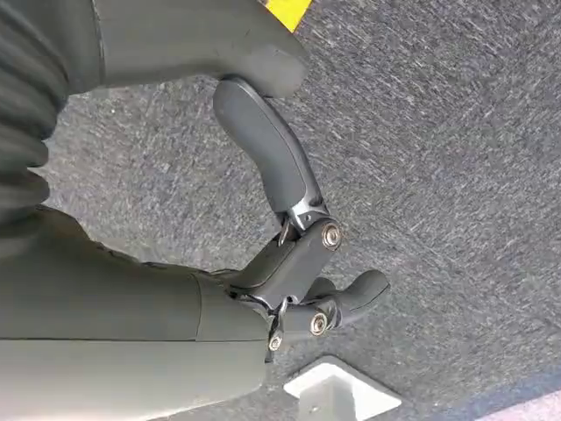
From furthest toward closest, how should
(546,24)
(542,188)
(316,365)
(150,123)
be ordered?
(316,365)
(150,123)
(542,188)
(546,24)

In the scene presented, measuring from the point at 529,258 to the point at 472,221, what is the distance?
0.147 m

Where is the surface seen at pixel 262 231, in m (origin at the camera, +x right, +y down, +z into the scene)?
(-0.040, 0.048, 0.897)

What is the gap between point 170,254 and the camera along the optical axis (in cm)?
104.4

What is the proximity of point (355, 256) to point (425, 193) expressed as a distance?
22.3 cm

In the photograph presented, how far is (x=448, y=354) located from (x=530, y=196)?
0.490 metres

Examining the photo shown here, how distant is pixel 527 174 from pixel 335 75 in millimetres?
383

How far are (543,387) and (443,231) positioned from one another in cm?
55.7

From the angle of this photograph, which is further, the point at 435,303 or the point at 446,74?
the point at 435,303

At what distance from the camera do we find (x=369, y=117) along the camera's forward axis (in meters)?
0.662

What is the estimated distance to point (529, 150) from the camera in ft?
2.000

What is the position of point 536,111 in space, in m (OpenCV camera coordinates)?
(0.413, -0.160, 0.573)

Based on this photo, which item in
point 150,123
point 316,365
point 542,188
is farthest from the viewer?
point 316,365

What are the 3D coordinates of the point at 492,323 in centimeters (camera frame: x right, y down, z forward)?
(49.7, 26.5, 84.2)

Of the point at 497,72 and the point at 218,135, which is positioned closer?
the point at 497,72

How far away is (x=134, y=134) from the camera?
0.839 meters

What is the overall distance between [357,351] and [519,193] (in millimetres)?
595

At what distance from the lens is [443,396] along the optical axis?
1031 millimetres

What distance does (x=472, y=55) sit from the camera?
0.556 m

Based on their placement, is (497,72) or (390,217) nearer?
(497,72)

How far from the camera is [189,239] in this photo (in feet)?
3.226

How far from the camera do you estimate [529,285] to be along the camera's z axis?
0.758 meters

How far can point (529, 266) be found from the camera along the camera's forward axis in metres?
0.733
